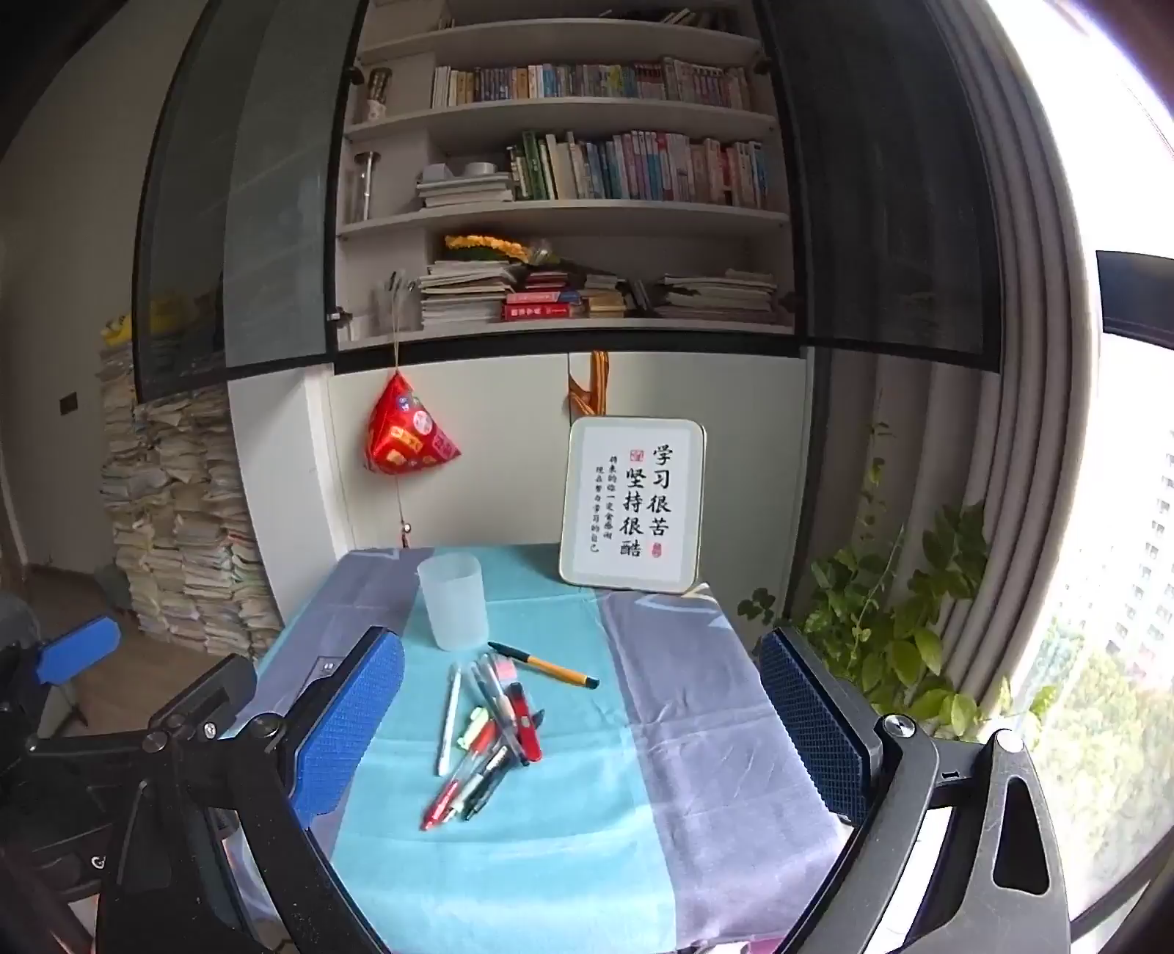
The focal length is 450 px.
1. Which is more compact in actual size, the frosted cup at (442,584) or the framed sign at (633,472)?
the frosted cup
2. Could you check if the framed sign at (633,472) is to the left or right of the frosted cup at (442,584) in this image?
right
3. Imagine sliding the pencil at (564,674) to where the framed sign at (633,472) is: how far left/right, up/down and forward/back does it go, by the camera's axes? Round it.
right 9 cm; up 22 cm; forward 18 cm
